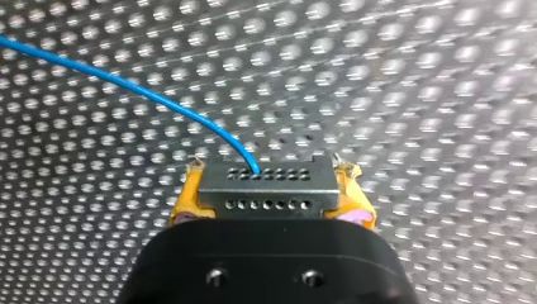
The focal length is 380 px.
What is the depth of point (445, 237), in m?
0.272
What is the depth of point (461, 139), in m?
0.242
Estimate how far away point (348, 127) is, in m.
0.255
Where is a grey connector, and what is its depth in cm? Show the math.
Pixel: (272, 194)
Edge pixels: (198, 187), (338, 187)
Span in the image = 338 - 198 = 140 px
Actual span ≈ 4.1 cm
Distance = focal length · actual span / span in the image = 380 · 4.1 / 140 = 11.1 cm
